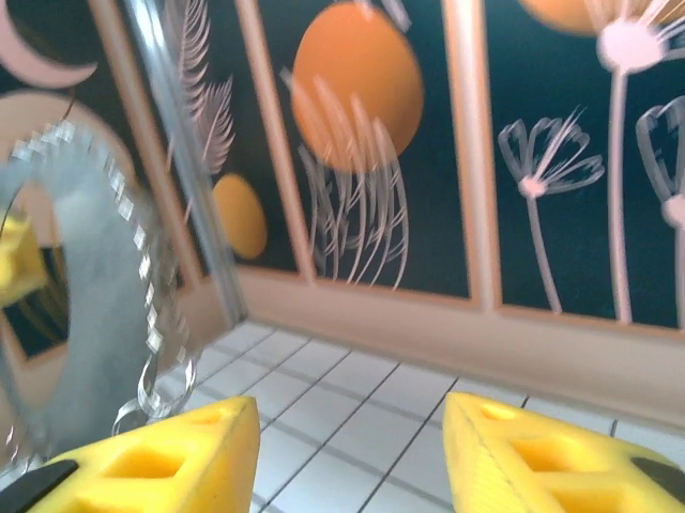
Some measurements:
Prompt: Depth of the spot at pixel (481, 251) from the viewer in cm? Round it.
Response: 57cm

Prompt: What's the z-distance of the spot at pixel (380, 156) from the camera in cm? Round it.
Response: 61cm

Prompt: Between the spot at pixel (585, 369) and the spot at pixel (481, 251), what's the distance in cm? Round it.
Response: 20cm

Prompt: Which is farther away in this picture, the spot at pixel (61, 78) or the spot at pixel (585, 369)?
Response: the spot at pixel (61, 78)

